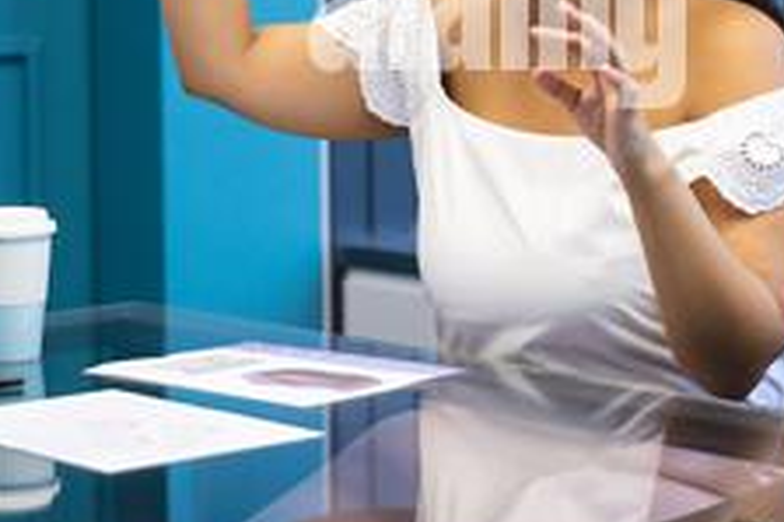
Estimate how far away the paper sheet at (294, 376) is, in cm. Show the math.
Endpoints: (88, 374), (456, 369)
Physical size ≈ 28.8 cm
Size in the image = sqrt((456 - 88)^2 + (374 - 369)^2) = 368 px
Focal length ≈ 2070 px
Distance from the camera = focal length * physical size / size in the image = 2070 * 28.8 / 368 = 162.0 cm
